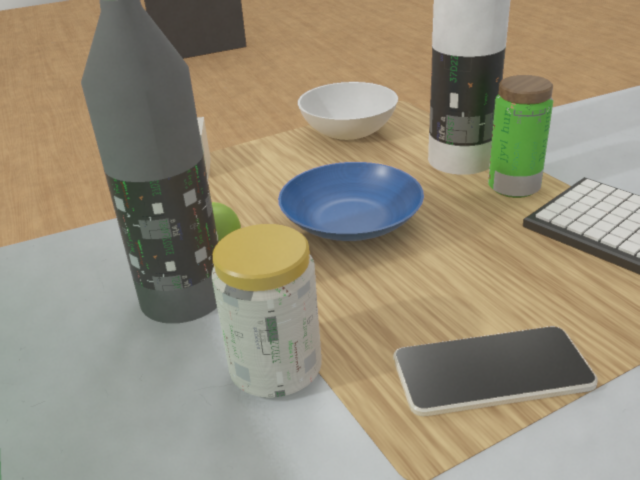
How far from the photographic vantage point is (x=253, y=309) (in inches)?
19.26

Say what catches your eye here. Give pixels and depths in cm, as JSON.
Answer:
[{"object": "jar", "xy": [520, 135], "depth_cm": 74.6}]

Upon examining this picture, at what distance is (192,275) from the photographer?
2.015ft

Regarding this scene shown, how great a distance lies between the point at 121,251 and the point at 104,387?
0.217 meters

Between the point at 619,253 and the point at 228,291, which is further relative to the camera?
the point at 619,253

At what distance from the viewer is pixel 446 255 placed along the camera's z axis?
2.310 ft

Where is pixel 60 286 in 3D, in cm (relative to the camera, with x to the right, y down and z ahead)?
(-27.5, 4.9, 70.0)

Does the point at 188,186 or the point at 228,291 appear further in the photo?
the point at 188,186

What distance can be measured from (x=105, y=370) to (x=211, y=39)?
2995 mm

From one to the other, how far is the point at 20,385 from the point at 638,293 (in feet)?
1.891

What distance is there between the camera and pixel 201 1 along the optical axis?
10.589ft

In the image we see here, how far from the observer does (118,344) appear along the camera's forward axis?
61.6cm

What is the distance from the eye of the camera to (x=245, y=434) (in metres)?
0.518

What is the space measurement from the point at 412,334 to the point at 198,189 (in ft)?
0.766

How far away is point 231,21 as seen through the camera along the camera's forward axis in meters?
3.335

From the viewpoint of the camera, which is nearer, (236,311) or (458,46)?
(236,311)

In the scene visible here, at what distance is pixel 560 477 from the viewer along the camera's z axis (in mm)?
469

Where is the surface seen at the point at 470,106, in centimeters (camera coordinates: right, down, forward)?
(18.3, -16.3, 80.3)
